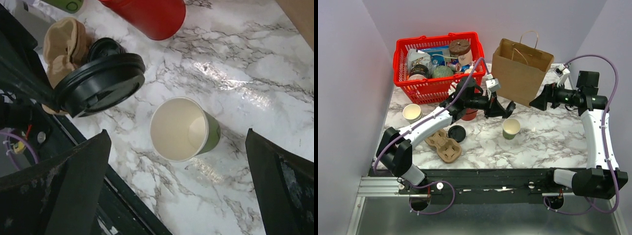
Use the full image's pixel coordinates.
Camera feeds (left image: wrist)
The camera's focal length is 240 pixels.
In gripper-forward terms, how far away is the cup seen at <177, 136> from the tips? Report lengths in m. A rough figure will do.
Approximately 0.15 m
